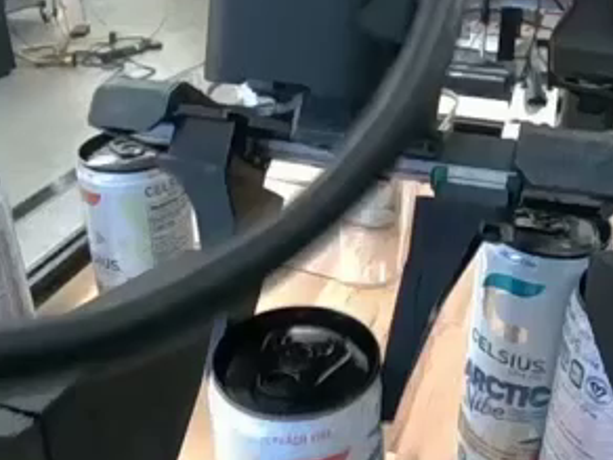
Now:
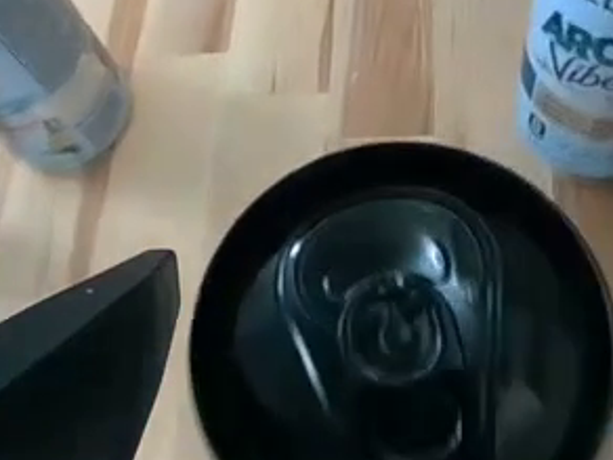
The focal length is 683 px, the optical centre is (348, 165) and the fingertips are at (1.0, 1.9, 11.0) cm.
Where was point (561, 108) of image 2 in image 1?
[473, 434]
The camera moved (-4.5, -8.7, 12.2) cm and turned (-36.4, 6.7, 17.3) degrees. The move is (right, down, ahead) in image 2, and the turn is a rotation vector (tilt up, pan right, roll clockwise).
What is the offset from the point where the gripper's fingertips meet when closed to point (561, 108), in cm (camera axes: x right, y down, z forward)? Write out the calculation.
Same point in image 1: (473, 434)
Lens distortion: small
Corrected for the turn = (473, 434) rotated by (36.4, -6.7, -17.3) degrees = (394, -47)
Disparity in x = 394 − 561 = -167 px
Pixels from centre = 394 − 348 = 46 px
Depth = (focal length × move right − pixels from centre × move ahead) ÷ disparity = (683 × (-4.5) − 46 × 12.2) ÷ (-167) = (-3073.5 − 561.2) ÷ (-167) = -3634.7 ÷ (-167) = 21.8 cm
Right of the camera = (x − centre x) × depth ÷ focal length = (561 − 348) × 21.8 ÷ 683 = 6.8 cm
Down from the camera = (y − centre y) × depth ÷ focal length = (108 − 165) × 21.8 ÷ 683 = -1.8 cm
Offset = (right, down, depth) − fingertips = (6.8, -1.8, 21.8) − (1.0, 1.9, 11.0) = (5.8, -3.7, 10.8) cm
Between the fingers? no
